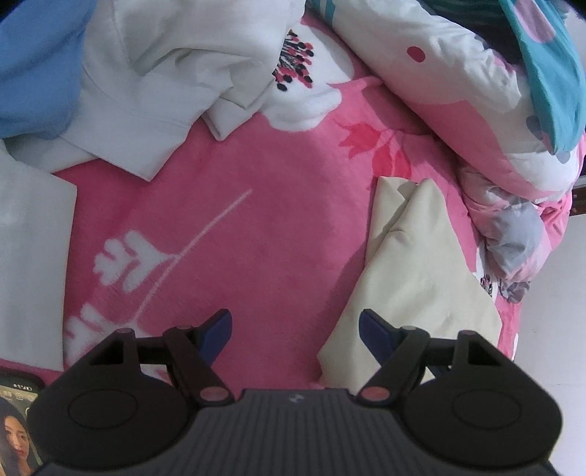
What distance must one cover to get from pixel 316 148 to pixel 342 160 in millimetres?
34

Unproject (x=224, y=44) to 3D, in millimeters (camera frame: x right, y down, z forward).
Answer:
(-46, -138, 136)

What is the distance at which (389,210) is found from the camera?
0.847 ft

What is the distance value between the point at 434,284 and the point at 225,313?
247 millimetres

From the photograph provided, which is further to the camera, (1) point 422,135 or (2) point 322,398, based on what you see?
(1) point 422,135

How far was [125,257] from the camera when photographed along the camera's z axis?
13.0cm

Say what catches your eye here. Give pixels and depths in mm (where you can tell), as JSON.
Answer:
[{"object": "bunched flowered quilt", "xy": [457, 91], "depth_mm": 217}, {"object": "phone", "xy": [14, 420]}]

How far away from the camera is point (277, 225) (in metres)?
0.19

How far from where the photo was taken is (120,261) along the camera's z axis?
0.422 ft

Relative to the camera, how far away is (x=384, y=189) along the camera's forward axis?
263mm

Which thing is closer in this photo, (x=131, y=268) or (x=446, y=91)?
(x=131, y=268)

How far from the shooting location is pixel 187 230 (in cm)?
15.2

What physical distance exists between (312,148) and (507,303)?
719mm

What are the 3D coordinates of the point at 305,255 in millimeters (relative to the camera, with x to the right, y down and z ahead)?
(8, 0, 201)

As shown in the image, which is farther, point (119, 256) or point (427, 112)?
point (427, 112)

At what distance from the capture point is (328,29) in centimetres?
25.5

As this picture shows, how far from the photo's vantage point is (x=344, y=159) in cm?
24.9

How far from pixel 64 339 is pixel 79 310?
1.9cm
